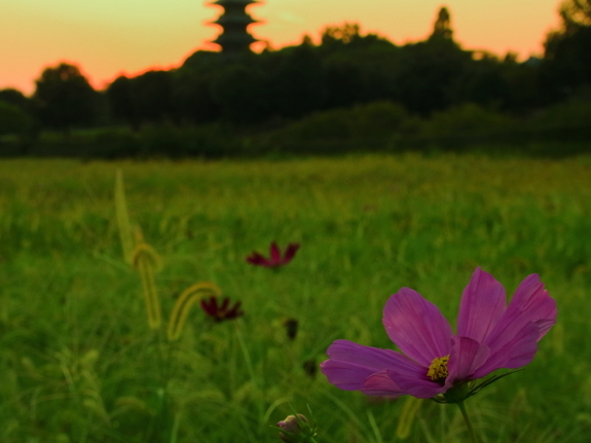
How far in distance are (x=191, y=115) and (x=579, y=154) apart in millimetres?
17393

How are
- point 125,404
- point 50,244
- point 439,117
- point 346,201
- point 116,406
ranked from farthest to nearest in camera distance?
point 439,117, point 346,201, point 50,244, point 116,406, point 125,404

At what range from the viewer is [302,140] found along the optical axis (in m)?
17.2

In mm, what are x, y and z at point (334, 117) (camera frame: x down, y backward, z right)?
(-2493, -18044, 921)

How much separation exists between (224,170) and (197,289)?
663cm

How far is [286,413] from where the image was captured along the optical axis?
1.16 meters

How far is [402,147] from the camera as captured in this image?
506 inches

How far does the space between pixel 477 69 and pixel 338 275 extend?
82.2 feet

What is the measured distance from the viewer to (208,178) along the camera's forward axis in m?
6.24

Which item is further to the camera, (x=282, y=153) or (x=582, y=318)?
(x=282, y=153)

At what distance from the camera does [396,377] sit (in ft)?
0.82

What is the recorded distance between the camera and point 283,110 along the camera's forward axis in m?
23.0

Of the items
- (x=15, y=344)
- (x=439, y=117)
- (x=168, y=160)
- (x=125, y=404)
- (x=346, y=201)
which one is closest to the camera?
(x=125, y=404)

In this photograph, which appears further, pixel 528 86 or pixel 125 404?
pixel 528 86

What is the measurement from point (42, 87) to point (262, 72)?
282 inches

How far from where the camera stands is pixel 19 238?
3139mm

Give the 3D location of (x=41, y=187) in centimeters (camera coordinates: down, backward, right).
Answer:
(-26, -552, -193)

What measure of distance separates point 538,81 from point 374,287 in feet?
73.1

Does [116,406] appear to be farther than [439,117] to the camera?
No

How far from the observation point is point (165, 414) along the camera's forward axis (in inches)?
39.2

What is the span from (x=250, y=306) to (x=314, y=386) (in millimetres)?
447

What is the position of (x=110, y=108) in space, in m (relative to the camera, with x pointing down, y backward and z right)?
(-4.34, -28.08, -7.10)

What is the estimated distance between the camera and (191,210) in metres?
3.82
